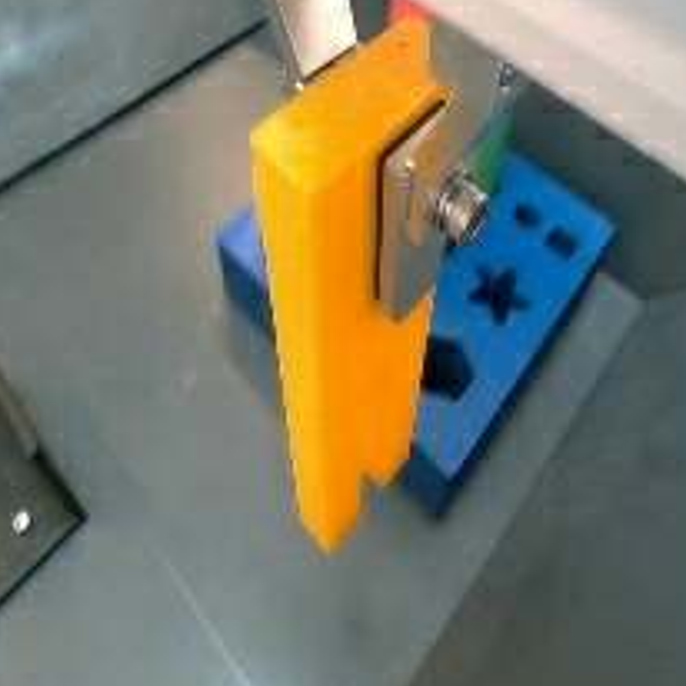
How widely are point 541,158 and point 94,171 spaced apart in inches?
16.97

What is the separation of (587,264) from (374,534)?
22.4cm

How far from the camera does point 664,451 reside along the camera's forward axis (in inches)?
12.06

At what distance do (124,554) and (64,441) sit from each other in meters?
0.09

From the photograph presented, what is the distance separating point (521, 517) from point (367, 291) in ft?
0.81

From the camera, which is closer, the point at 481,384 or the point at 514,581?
the point at 514,581

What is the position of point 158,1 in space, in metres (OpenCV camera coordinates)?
(-0.203, -0.282, 0.572)

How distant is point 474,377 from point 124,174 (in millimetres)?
374

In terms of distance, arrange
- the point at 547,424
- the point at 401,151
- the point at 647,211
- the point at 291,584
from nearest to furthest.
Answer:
the point at 401,151 < the point at 291,584 < the point at 547,424 < the point at 647,211

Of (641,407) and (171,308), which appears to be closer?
(641,407)

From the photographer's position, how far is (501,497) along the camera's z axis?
1.195 feet

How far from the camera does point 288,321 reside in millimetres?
148

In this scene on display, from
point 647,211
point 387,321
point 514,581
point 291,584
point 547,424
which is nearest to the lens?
point 387,321

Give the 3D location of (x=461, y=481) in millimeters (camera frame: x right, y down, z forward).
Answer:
(81, 71, 355)

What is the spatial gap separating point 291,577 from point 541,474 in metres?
0.18

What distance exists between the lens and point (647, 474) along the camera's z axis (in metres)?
0.30

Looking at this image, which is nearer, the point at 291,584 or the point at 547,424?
the point at 291,584

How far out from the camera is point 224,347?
1.380ft

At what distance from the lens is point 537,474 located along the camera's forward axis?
1.221ft

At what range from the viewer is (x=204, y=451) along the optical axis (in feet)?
1.24

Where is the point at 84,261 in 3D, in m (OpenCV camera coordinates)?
(-0.229, -0.054, 0.462)

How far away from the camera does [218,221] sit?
486 millimetres

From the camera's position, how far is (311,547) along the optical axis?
0.35 metres
